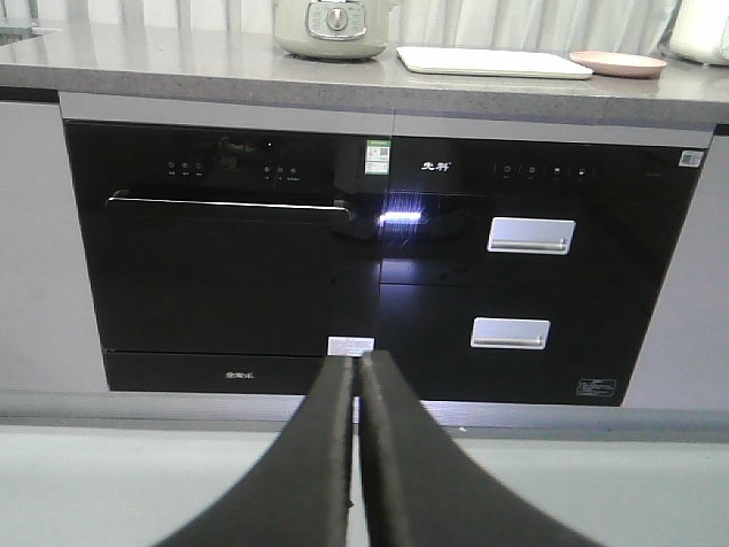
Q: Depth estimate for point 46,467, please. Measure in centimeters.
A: 122.1 cm
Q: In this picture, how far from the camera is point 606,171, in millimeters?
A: 1061 mm
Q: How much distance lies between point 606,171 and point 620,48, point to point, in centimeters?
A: 71.1 cm
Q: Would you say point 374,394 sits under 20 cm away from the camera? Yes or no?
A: yes
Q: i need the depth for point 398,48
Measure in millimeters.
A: 1338 mm
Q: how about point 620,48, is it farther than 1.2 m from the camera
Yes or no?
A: yes
